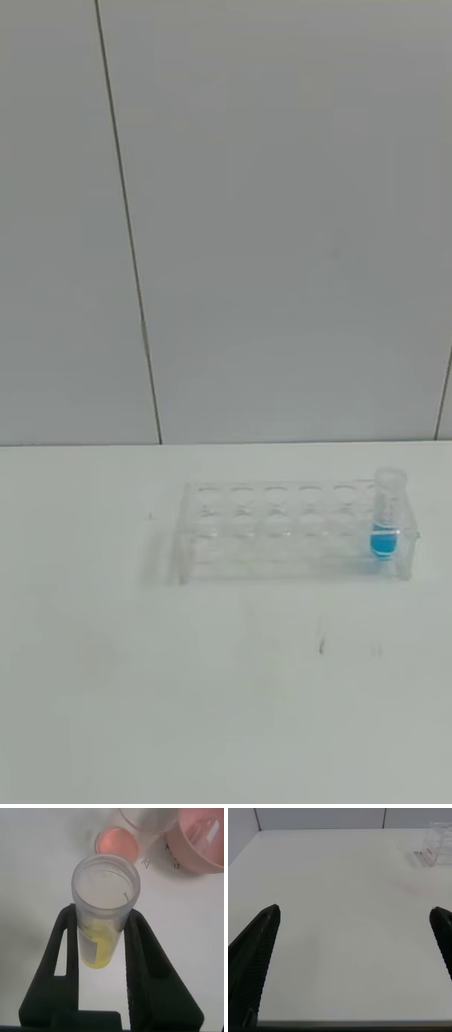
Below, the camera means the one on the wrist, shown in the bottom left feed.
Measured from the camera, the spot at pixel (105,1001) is 29 cm away.
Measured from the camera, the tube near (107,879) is 11 cm away.
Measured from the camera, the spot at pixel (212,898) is 38 cm away.
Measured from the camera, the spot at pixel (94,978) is 29 cm away.
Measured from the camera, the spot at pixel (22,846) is 29 cm away.
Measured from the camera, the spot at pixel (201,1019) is 7 cm away.
